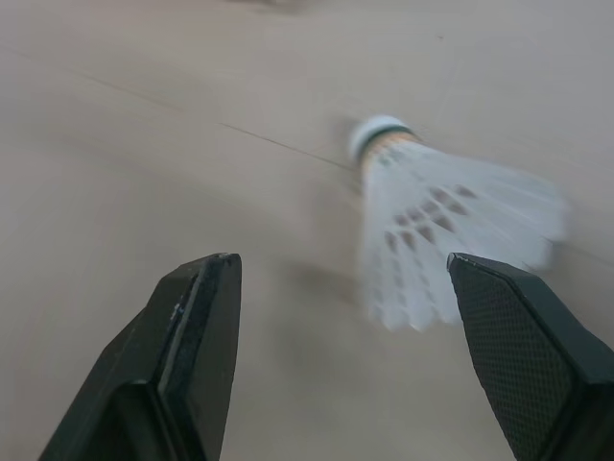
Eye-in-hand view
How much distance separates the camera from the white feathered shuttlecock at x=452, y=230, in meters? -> 0.132
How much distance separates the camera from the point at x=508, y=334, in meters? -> 0.072
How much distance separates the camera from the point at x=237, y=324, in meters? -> 0.087
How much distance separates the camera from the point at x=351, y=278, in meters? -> 0.130
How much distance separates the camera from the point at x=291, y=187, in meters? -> 0.143
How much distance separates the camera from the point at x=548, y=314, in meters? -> 0.065
